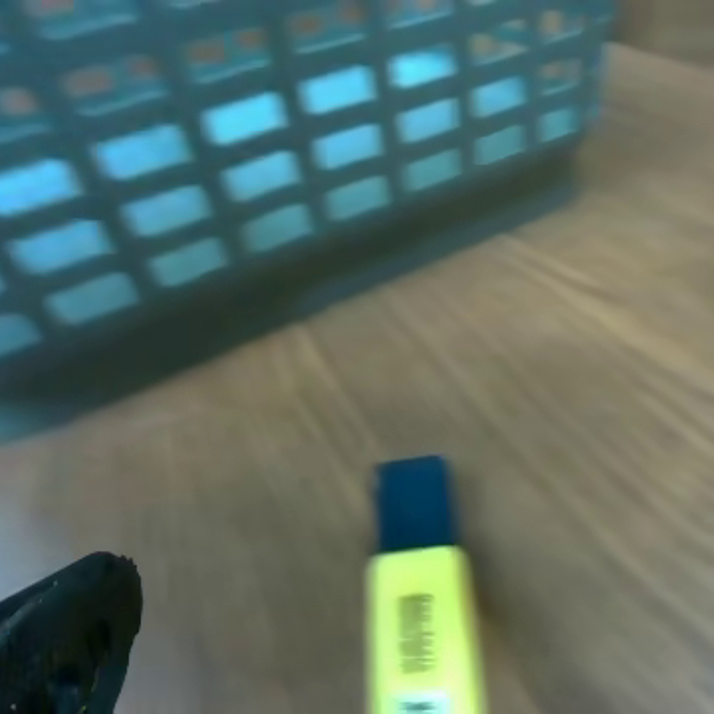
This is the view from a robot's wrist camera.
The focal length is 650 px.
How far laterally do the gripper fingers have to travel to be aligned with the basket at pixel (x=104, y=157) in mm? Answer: left: 112
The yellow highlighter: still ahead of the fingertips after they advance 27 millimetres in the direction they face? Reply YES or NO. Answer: YES
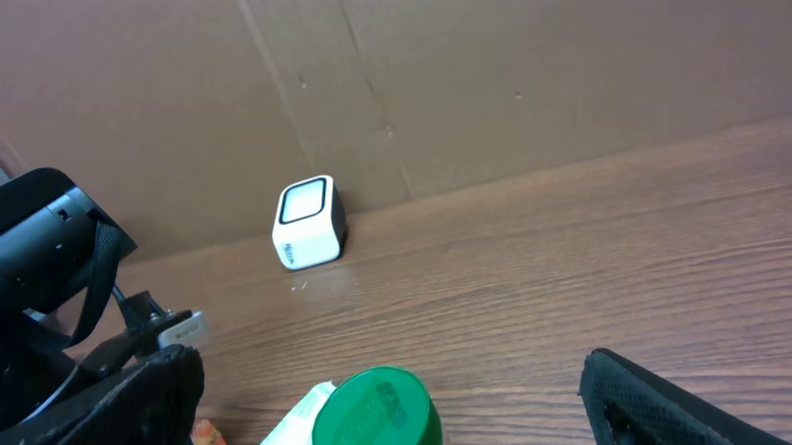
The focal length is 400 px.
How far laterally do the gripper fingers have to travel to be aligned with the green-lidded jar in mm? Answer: left: 8
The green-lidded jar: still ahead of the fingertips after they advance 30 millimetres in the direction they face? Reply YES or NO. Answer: YES
